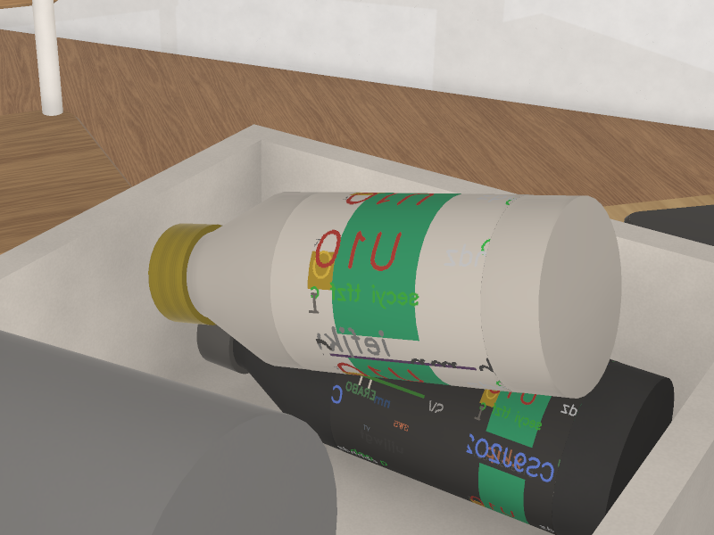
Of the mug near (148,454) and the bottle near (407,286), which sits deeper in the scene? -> The bottle.
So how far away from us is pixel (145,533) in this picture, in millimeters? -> Roughly 219 millimeters.
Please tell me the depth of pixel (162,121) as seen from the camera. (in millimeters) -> Roughly 2977 millimeters.
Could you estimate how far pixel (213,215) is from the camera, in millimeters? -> Roughly 432 millimeters.
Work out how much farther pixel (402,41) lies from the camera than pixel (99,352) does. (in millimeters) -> Roughly 2782 millimeters.
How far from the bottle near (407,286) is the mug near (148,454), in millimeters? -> Roughly 101 millimeters.
